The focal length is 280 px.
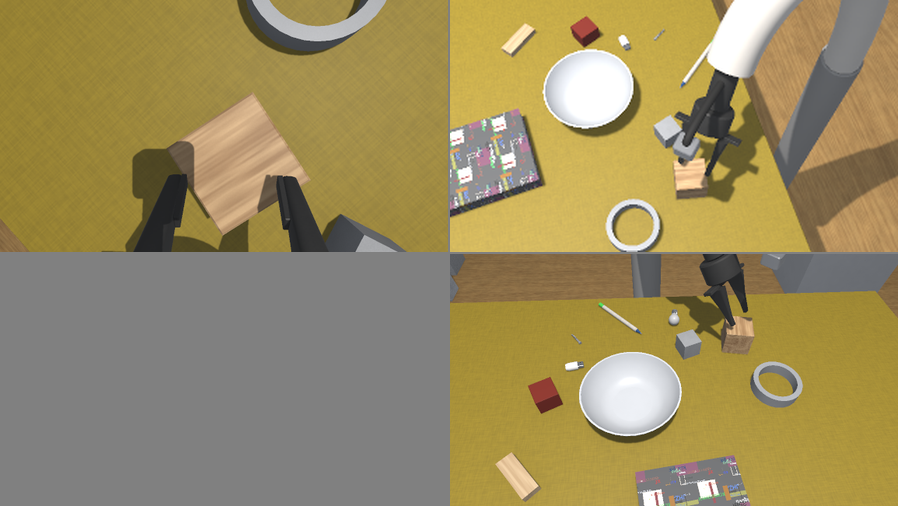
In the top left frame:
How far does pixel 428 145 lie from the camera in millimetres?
198

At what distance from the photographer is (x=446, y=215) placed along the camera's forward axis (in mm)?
197

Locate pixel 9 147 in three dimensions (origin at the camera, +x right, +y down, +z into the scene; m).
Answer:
(-0.170, 0.017, 0.217)

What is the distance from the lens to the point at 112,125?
0.696 ft

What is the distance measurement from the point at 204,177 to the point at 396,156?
144mm

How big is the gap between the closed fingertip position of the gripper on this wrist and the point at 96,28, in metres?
0.163

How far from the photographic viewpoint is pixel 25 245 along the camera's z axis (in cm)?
21.7

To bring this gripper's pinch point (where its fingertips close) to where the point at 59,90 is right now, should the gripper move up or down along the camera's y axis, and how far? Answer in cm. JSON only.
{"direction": "up", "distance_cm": 5.4}

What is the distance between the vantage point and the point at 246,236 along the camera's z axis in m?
0.206

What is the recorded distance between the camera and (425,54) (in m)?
0.198

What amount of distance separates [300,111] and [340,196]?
6.8cm

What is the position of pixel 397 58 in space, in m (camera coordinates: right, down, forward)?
(0.125, -0.049, 0.199)

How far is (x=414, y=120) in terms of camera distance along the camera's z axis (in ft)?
0.651

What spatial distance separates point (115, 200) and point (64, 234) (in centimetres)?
4.9

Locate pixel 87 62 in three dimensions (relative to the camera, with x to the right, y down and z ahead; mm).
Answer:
(-106, -49, 213)

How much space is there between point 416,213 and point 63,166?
26.6 cm

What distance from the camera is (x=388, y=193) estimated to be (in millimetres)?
200

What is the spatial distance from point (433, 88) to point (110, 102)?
0.237 metres

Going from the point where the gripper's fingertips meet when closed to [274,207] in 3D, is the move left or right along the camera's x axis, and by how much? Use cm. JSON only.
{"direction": "right", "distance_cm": 3.4}

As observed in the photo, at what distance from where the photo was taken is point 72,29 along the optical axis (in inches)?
8.43

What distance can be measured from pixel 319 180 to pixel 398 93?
0.278 feet

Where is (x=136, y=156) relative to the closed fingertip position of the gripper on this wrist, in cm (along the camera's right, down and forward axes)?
(-7.1, -0.3, 7.6)
